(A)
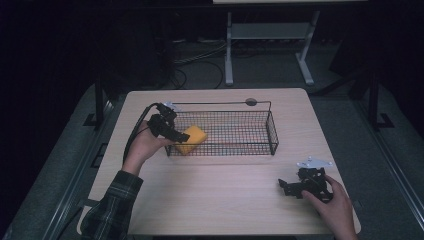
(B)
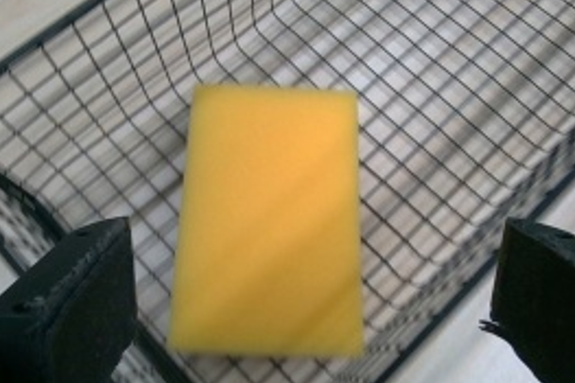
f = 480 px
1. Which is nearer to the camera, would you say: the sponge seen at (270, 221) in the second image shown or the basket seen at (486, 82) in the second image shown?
sponge
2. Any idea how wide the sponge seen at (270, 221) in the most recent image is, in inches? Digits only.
2.7
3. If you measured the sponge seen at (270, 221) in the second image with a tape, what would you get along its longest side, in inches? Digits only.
4.2
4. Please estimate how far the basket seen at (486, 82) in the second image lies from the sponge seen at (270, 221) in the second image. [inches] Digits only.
5.4
